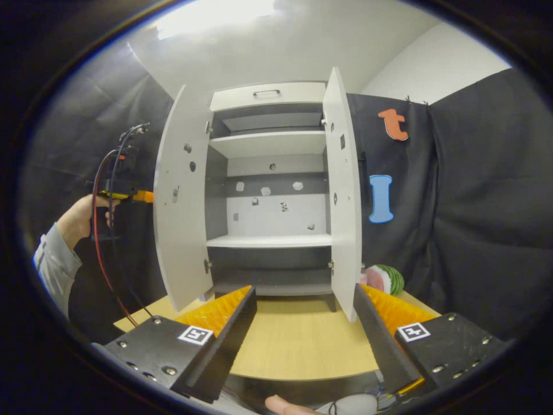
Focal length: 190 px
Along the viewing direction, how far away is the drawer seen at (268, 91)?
Around 63.0 cm
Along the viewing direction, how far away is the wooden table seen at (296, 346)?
Around 40.0 cm
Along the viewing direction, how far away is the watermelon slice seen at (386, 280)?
Around 65.3 cm
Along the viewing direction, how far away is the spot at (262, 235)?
Around 90.7 cm
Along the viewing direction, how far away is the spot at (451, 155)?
Around 68.0 cm
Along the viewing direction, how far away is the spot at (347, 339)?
Around 39.6 cm
